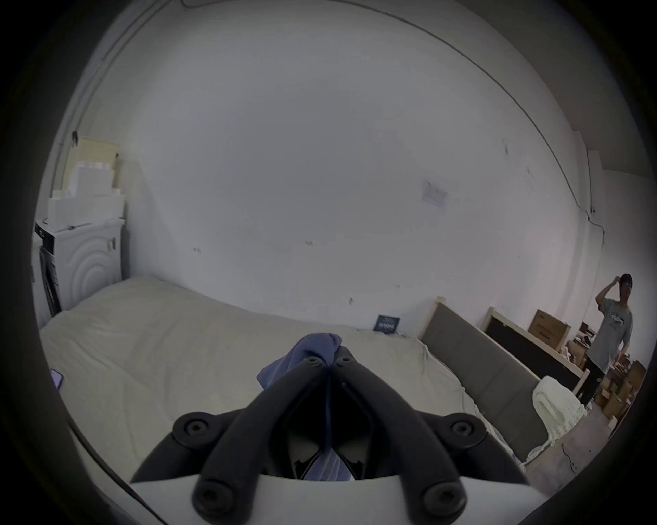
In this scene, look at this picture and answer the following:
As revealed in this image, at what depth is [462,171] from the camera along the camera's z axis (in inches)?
40.93

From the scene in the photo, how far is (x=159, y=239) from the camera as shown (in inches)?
35.90

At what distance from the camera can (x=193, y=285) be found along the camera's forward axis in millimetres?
1011

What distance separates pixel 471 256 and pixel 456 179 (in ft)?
1.913

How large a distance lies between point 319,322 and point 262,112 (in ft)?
4.214

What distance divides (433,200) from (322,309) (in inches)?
38.68

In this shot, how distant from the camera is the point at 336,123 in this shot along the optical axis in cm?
89.5

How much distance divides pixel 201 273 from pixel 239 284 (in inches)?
10.06

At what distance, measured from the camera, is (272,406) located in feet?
0.185

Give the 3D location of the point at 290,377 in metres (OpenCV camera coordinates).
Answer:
(-0.018, 0.052, 0.077)

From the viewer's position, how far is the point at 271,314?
3.622ft

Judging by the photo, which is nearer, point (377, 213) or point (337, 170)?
point (337, 170)

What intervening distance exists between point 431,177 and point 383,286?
75.8 cm

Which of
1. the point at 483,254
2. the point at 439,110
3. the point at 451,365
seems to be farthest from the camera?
the point at 483,254

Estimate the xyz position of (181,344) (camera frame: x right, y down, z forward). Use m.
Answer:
(-0.589, 0.327, 0.586)

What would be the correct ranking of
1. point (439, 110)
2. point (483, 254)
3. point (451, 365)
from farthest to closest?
point (483, 254) > point (439, 110) > point (451, 365)

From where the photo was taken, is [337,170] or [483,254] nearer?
[337,170]

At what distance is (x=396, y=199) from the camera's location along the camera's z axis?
3.436ft

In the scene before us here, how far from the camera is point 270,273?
1.059m

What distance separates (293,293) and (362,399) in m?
1.071

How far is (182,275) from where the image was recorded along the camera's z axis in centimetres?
98.6

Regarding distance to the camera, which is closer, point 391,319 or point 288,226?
point 288,226

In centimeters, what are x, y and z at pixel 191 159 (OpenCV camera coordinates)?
(-79.9, -60.2, 83.5)
